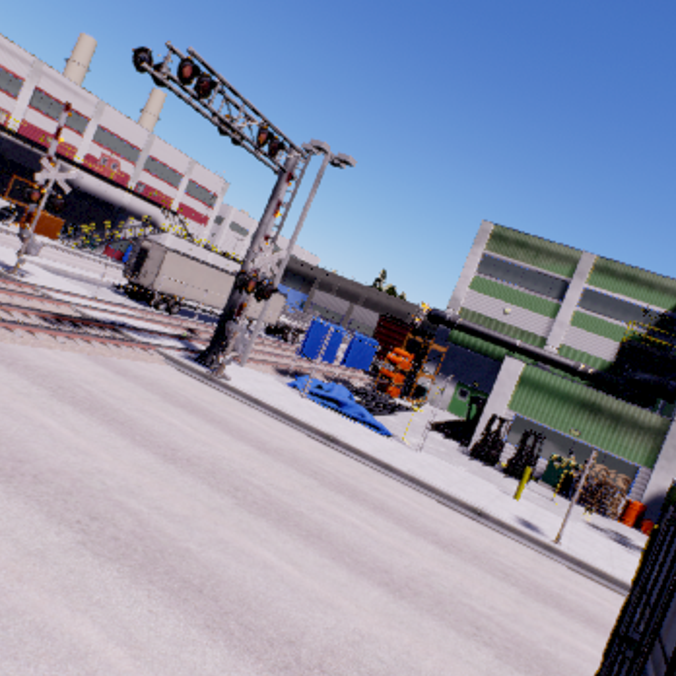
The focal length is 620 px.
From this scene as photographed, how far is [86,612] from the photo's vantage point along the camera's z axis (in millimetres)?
6670

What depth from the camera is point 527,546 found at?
1685 centimetres

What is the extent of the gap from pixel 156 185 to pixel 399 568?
2827 inches

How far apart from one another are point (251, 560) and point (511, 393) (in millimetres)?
23667

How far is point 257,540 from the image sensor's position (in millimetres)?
10204

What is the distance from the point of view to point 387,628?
900cm

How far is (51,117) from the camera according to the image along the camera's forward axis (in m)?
60.5

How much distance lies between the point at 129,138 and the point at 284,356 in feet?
147

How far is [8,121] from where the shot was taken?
57.0 m

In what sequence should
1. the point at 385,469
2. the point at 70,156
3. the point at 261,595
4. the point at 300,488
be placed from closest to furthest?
the point at 261,595 → the point at 300,488 → the point at 385,469 → the point at 70,156

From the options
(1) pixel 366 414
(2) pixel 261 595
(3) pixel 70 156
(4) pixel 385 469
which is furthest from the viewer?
(3) pixel 70 156

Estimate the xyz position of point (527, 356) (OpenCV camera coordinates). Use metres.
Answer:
(13.92, 1.29, 45.22)

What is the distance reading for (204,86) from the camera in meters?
17.0

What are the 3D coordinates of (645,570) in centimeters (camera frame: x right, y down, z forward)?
(239, 179, 481)

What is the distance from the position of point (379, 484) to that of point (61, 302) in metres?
14.6

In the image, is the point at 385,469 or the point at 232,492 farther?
the point at 385,469

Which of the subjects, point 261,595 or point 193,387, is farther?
point 193,387

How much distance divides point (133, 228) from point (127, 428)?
205ft

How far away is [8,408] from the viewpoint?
1160 centimetres

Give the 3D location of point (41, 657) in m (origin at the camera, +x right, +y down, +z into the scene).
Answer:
(-2.66, 2.87, 5.79)

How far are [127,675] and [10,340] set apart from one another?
12661 mm

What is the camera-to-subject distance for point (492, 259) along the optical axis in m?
48.3

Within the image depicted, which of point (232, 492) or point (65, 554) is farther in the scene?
point (232, 492)
